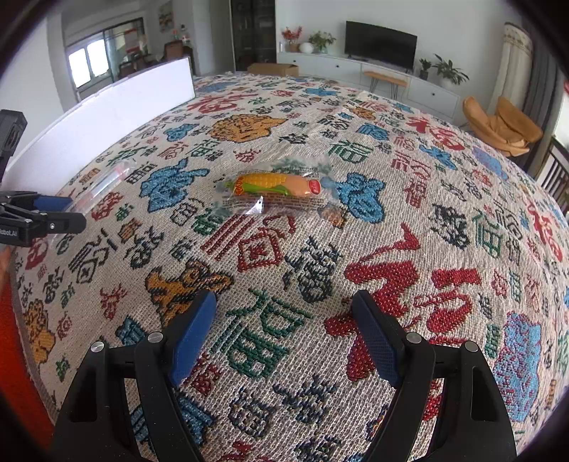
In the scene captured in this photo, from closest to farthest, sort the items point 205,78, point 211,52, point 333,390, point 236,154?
point 333,390 → point 236,154 → point 205,78 → point 211,52

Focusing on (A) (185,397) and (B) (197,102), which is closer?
(A) (185,397)

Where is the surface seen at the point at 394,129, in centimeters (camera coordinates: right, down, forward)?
(16.9, -15.9, 27.0)

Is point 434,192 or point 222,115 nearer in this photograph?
point 434,192

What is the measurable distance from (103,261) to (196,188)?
106mm

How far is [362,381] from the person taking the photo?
0.09 m

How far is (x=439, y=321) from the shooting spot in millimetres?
105

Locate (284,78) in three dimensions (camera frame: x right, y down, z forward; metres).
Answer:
(0.009, -0.407, 0.465)

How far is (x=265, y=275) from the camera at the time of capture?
0.13 m

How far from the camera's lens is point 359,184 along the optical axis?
0.600ft

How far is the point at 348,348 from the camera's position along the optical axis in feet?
0.33

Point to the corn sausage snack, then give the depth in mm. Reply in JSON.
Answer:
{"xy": [276, 187], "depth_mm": 157}

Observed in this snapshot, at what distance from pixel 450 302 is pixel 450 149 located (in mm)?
272

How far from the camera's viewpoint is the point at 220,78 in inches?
20.24

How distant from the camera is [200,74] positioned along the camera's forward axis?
10.110 feet

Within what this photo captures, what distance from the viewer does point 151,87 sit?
0.29 m

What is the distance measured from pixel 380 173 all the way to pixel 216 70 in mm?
4376

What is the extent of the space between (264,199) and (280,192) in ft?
0.04
